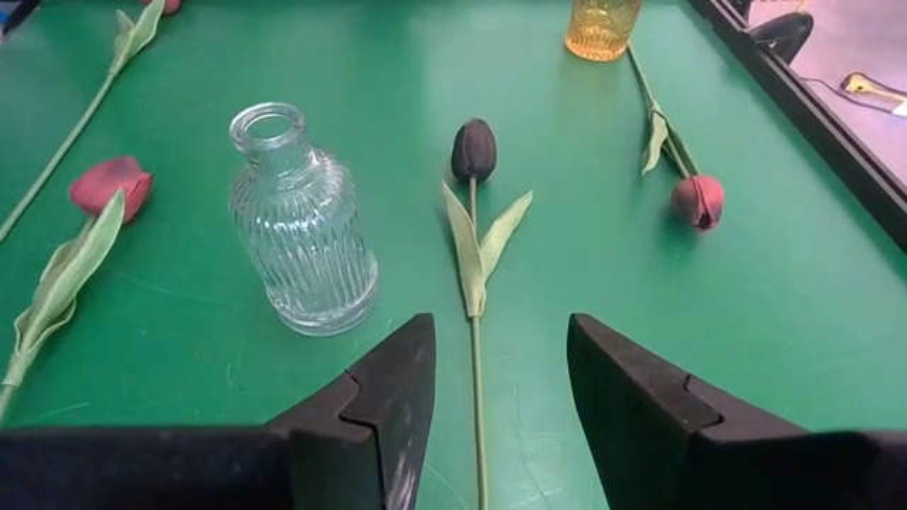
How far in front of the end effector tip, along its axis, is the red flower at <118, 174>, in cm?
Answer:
About 20 cm.
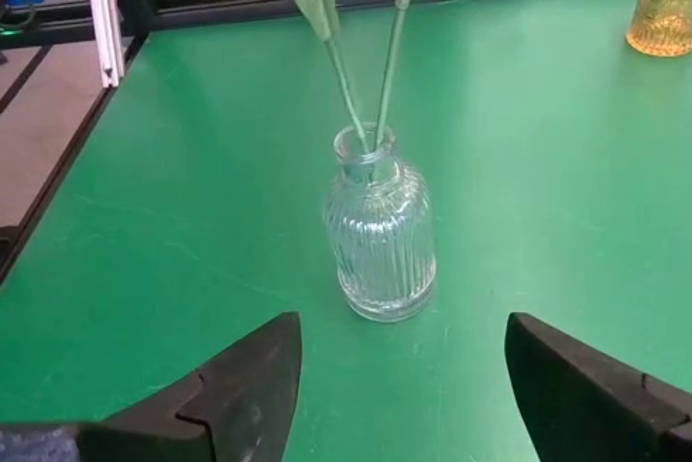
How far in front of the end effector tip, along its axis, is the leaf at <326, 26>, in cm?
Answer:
About 12 cm.
